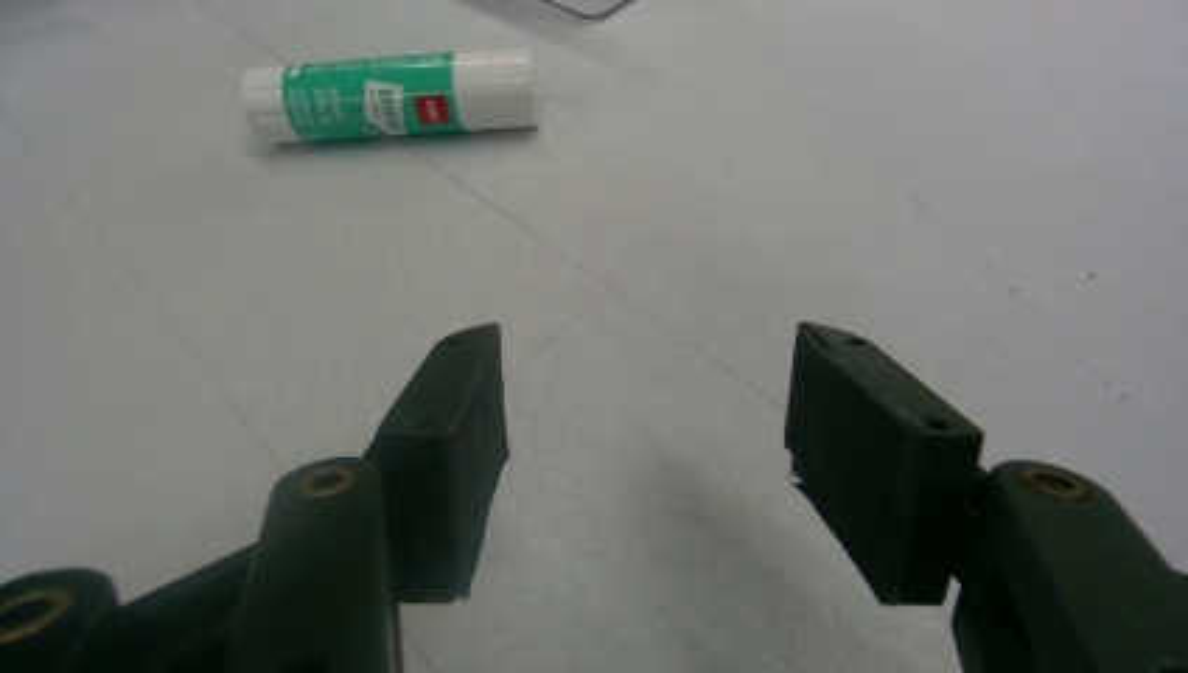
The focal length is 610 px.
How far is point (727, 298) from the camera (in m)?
0.167
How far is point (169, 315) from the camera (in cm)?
17.5
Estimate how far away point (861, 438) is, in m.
0.079
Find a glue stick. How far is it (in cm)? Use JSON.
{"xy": [455, 91], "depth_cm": 19.7}
